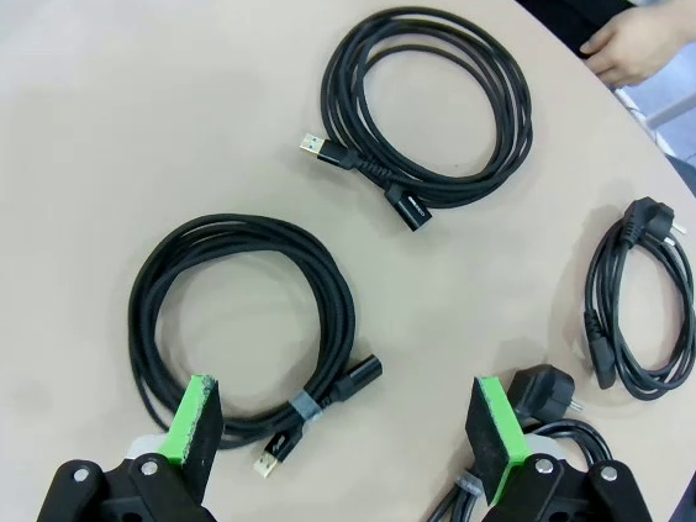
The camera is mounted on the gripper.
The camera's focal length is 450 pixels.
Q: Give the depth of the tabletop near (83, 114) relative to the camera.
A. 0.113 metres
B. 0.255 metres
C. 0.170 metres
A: B
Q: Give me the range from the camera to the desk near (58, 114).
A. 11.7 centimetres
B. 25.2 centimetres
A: B
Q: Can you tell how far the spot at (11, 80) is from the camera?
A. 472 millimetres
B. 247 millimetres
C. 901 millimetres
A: B
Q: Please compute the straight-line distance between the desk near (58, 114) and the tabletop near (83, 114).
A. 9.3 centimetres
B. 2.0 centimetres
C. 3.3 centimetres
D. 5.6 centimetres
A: B
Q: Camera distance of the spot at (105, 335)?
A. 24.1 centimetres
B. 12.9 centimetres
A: A
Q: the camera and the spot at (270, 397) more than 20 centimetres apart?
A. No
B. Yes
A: B
